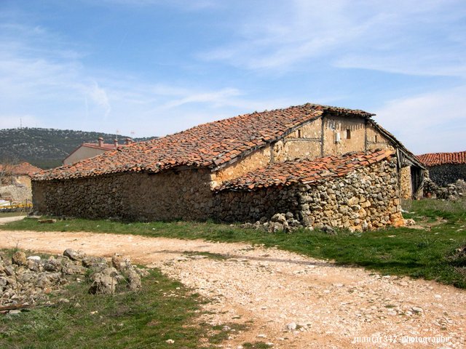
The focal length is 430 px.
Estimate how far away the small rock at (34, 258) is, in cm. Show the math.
Endpoints: (27, 258), (41, 258)
True size ≈ 27.6 cm
Apparent size = 41 − 27 = 14 px
Depth = focal length × true size / apparent size = 430 × 27.6 / 14 = 847.7 cm
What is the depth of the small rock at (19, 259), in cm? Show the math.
Endpoints: (19, 250), (19, 265)
True size ≈ 28.4 cm
Apparent size = 265 − 250 = 15 px
Depth = focal length × true size / apparent size = 430 × 28.4 / 15 = 814.1 cm
